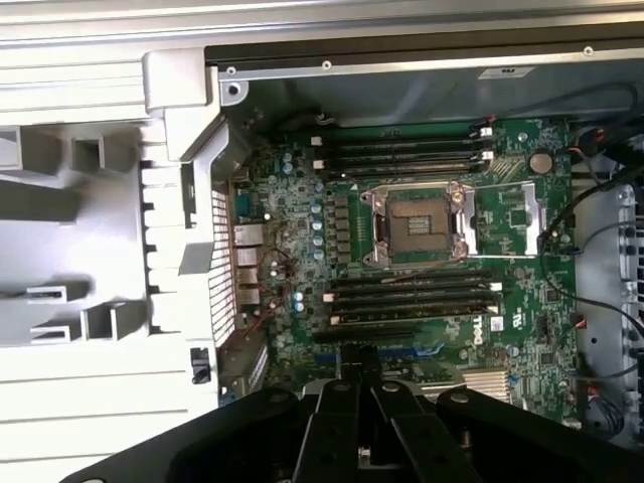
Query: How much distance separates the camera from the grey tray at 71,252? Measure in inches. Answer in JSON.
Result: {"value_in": 14.4}
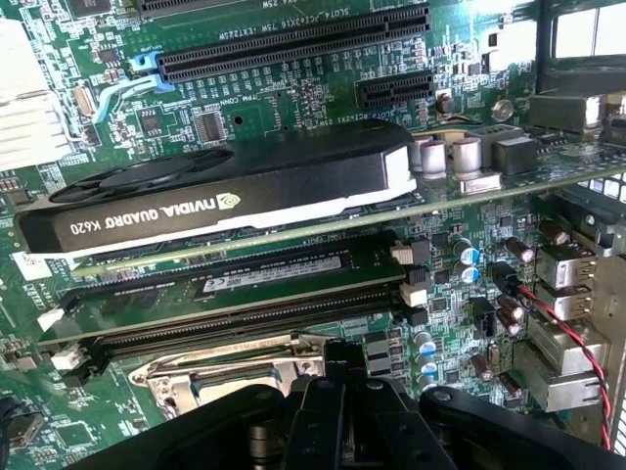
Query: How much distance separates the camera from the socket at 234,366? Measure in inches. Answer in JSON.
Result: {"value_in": 7.1}
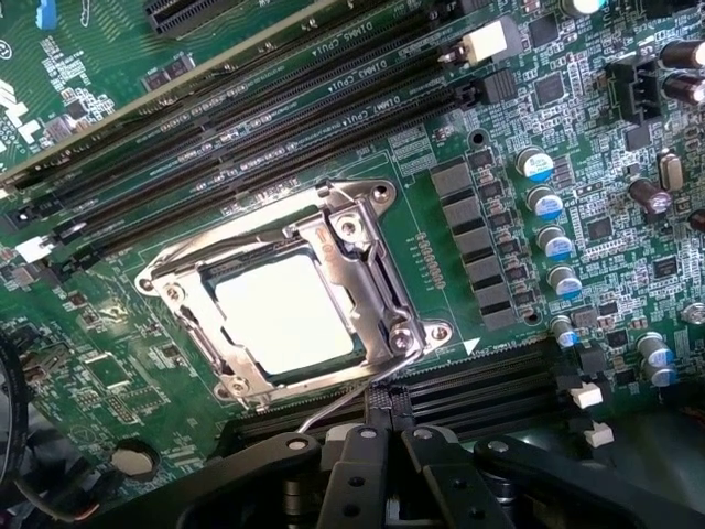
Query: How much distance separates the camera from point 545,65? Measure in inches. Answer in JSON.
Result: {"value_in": 4.5}
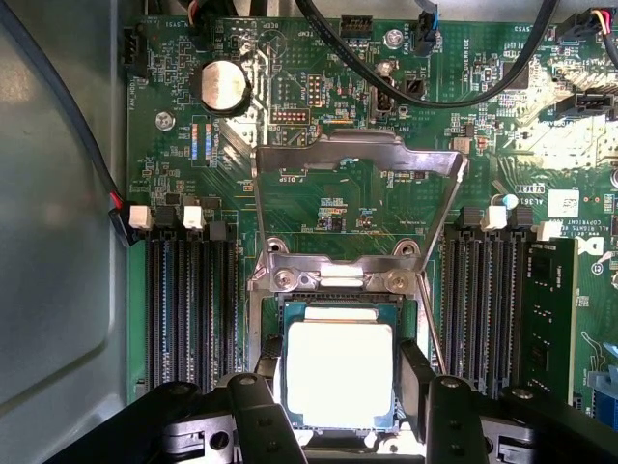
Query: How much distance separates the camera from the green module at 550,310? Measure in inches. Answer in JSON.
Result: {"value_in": 5.5}
